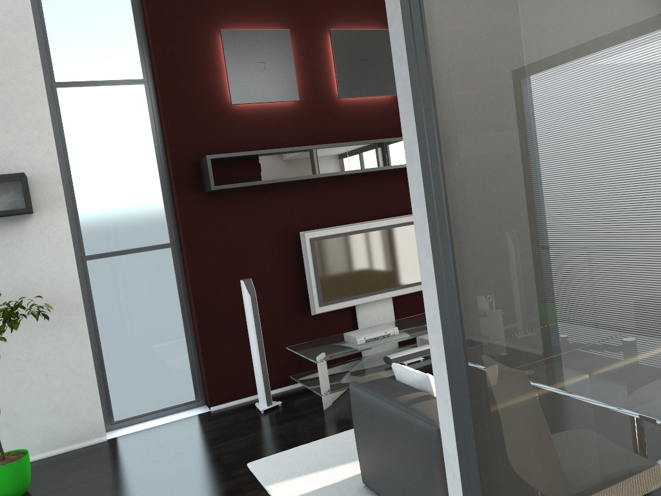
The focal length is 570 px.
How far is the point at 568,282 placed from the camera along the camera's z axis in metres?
0.82

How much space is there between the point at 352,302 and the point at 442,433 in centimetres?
447

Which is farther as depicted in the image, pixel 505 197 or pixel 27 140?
pixel 27 140

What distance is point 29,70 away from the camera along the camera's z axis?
4614 mm

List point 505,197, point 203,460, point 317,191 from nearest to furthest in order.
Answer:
point 505,197
point 203,460
point 317,191

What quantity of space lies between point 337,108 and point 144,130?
73.9 inches

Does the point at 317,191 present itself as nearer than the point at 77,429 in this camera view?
No

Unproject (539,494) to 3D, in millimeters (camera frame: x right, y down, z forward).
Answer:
(343, 405, 942)

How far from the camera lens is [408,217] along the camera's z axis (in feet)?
19.3

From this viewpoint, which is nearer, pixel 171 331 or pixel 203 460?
pixel 203 460

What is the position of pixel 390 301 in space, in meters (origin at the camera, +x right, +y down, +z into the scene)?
(0.63, 0.56, 5.96)

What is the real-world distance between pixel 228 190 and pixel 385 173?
1695mm

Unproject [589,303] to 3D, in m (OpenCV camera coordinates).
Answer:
(0.36, 0.08, 0.79)

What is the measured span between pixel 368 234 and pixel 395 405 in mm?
2914

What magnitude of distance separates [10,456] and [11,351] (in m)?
0.88

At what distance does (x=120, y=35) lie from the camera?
510cm

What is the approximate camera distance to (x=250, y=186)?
5.30 meters

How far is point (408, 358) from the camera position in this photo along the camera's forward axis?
17.6ft

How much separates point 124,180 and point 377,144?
2.39m

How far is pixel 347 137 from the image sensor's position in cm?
581

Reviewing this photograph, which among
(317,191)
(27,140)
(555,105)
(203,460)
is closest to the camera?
(555,105)

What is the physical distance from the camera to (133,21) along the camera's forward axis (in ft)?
16.9

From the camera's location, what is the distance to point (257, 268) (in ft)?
17.8
